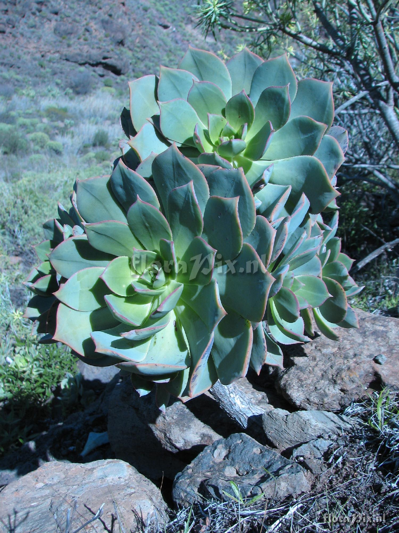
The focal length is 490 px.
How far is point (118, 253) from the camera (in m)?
0.592
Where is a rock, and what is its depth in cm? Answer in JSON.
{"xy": [239, 470], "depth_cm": 62.1}
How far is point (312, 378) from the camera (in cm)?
74.4
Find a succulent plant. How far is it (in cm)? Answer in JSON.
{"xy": [203, 231], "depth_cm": 54.5}
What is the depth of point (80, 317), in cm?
57.1
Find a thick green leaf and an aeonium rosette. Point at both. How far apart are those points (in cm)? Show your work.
Thick green leaf: pixel (198, 350), depth ≈ 52.8 cm
Aeonium rosette: pixel (158, 275), depth ≈ 56.1 cm
Difference across the image ≈ 9.2 cm
Depth difference = 56.1 - 52.8 = 3.3 cm
Straight-line distance = sqrt(difference across the image^2 + depth difference^2) = sqrt(9.2^2 + 3.3^2) = 9.8 cm
